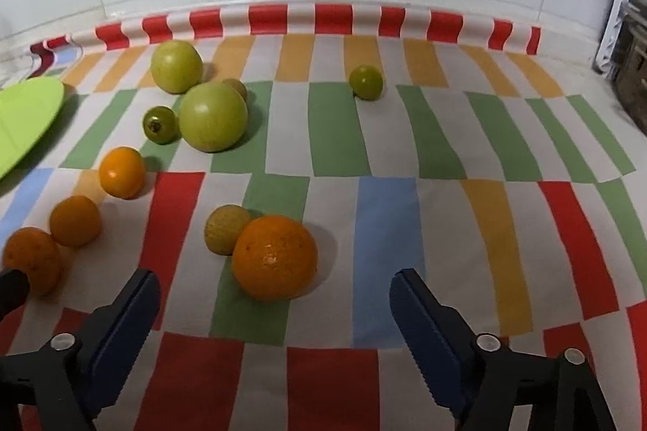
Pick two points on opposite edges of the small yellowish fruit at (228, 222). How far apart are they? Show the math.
Physical span ≈ 2.9 cm
Opposite edges: (209, 250), (240, 206)
Span in the image = √((240 - 209)² + (250 - 206)²) = 54 px
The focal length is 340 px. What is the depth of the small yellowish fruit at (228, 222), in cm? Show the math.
Depth = focal length · physical span / span in the image = 340 · 2.9 / 54 = 18.3 cm
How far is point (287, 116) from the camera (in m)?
0.266
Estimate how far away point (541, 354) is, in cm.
11.9
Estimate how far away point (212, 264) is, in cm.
18.0
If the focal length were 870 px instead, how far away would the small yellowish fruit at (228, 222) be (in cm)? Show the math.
Depth = focal length · physical span / span in the image = 870 · 2.9 / 54 = 46.7 cm
